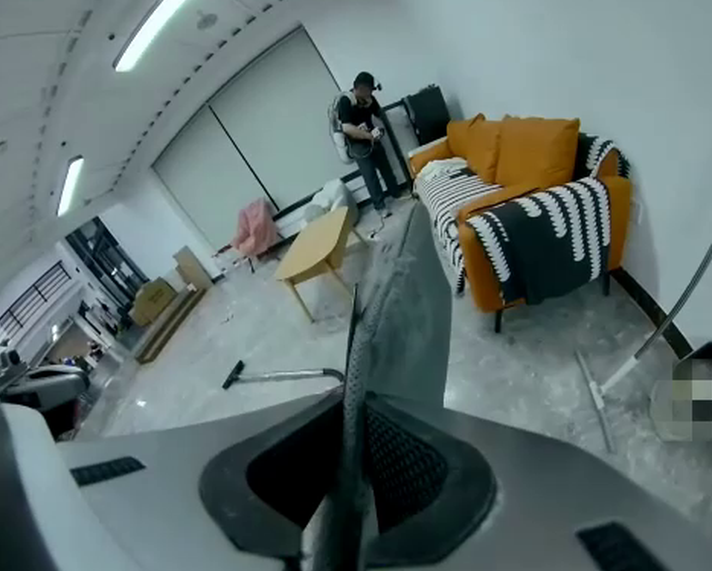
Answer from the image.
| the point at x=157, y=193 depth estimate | 3313 millimeters. |
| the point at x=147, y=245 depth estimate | 4037 millimeters. |
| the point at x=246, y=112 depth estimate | 2671 millimeters. |
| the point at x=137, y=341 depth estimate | 3590 millimeters. |
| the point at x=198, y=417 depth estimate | 1438 millimeters. |
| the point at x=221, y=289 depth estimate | 3781 millimeters. |
